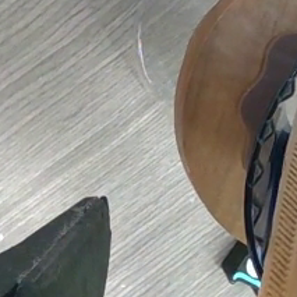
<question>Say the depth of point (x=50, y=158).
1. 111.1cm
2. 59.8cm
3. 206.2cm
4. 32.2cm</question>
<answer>4</answer>
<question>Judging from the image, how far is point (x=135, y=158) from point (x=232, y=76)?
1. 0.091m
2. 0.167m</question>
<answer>2</answer>
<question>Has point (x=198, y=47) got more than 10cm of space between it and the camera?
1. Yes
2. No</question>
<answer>1</answer>
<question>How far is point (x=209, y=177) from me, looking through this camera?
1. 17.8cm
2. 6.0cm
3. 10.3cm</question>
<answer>1</answer>
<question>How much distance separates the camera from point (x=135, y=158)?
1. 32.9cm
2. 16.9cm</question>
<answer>1</answer>
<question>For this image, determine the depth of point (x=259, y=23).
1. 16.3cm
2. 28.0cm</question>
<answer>1</answer>
